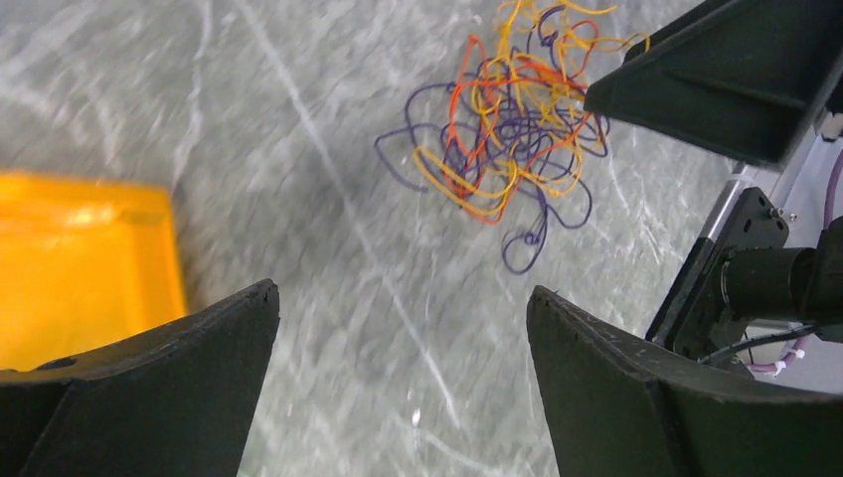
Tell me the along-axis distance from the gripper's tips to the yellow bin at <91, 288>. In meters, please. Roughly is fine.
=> 0.04 meters ahead.
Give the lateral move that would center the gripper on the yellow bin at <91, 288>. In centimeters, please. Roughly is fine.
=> I'd say 16 centimeters to the left.
